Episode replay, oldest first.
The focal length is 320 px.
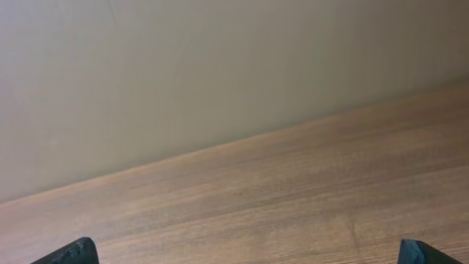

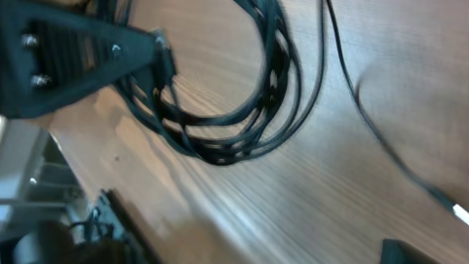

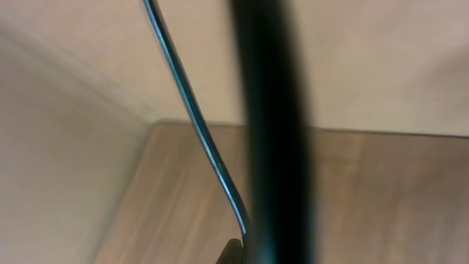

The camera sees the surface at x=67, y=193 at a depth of 49.1 centimetres.
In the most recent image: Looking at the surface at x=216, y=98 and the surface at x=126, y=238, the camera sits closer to the surface at x=216, y=98.
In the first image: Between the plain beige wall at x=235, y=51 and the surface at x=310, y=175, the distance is 26.9 centimetres.
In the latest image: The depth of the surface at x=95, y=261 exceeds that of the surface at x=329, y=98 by 21.6 centimetres.
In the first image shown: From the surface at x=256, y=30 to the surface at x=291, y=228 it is 35.4 centimetres.
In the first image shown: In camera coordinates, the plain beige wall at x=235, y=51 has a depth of 57.9 centimetres.
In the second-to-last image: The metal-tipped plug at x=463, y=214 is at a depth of 21.2 centimetres.
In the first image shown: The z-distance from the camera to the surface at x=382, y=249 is 29.6 centimetres.
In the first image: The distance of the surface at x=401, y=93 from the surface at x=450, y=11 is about 16.0 centimetres.
